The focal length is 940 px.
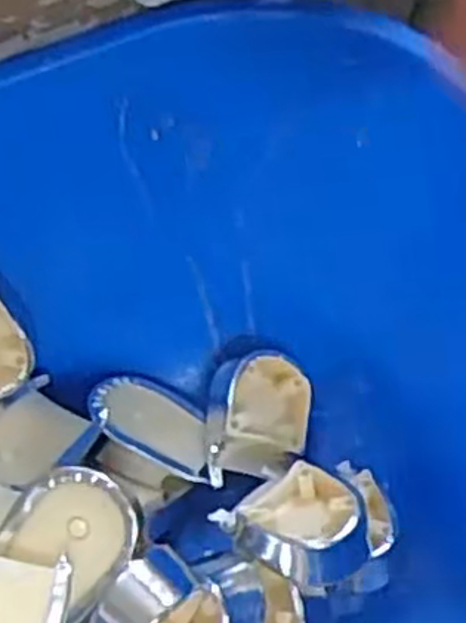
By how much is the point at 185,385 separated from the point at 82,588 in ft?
0.475

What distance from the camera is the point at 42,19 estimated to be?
0.386 metres

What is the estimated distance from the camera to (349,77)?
1.325ft

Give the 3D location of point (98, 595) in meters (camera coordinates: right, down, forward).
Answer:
(-0.055, 0.116, 0.380)

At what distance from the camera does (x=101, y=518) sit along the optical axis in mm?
380

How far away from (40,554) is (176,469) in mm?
91

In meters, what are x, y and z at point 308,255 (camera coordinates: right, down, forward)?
(0.037, -0.026, 0.460)

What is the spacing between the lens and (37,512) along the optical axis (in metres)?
0.384

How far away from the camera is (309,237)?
45.6cm

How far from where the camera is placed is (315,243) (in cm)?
45.6

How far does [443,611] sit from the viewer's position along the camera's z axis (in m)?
0.449

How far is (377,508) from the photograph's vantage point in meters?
0.443

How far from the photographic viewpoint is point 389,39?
0.390 metres

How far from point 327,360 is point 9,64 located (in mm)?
199

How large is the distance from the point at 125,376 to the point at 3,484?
0.097m

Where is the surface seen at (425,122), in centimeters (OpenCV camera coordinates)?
(8.1, -7.8, 40.5)

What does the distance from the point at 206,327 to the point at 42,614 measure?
17.8cm

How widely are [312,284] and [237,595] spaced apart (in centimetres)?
15.5
